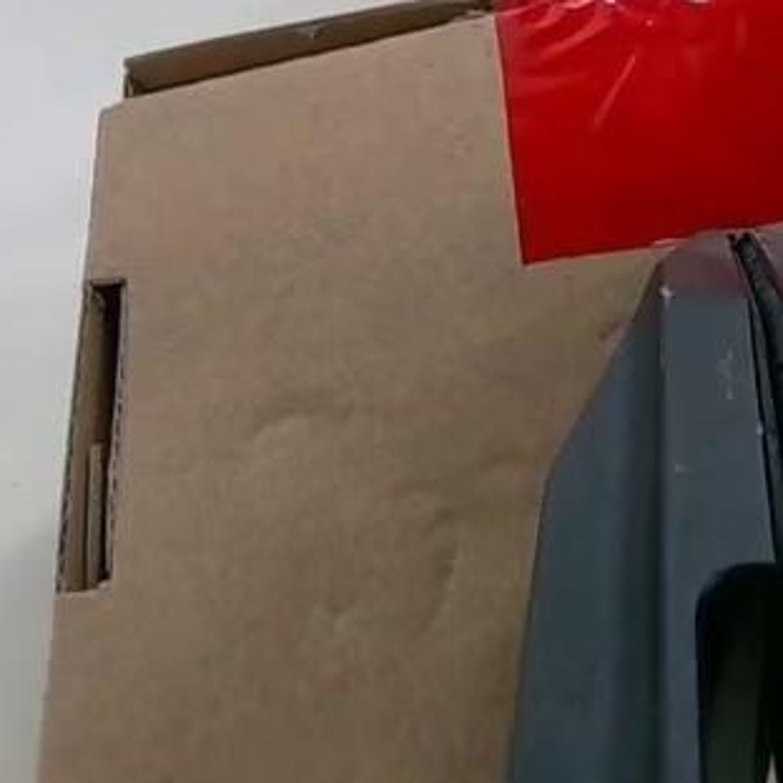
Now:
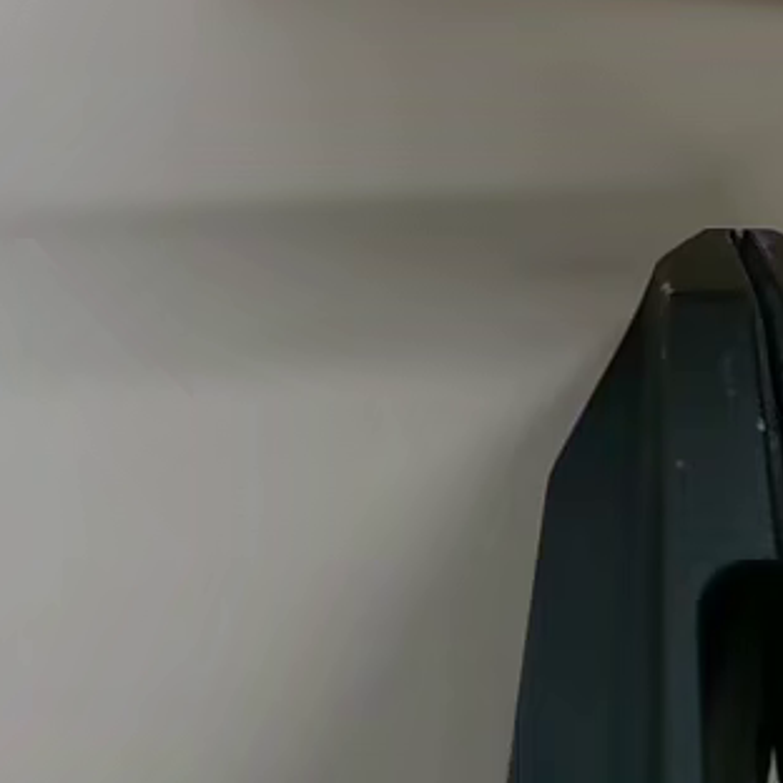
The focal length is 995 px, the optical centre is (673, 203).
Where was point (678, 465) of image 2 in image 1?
on the gripper
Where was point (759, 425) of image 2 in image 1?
on the gripper
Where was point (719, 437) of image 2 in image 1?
on the gripper
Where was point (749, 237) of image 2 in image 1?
on the gripper
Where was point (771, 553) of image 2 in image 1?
on the gripper
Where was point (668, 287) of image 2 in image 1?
on the gripper
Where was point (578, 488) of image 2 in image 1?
on the gripper
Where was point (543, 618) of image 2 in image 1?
on the gripper
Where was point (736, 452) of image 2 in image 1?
on the gripper
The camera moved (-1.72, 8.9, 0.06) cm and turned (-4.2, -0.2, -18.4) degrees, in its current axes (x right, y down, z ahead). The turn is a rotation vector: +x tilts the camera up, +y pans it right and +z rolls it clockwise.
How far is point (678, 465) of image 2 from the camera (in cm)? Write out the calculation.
Match in image 1: it moves with the camera, so can't triangulate
Estimated depth ~ 6.0 cm
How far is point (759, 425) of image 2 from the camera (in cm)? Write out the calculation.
Match in image 1: it moves with the camera, so can't triangulate
Estimated depth ~ 6.3 cm
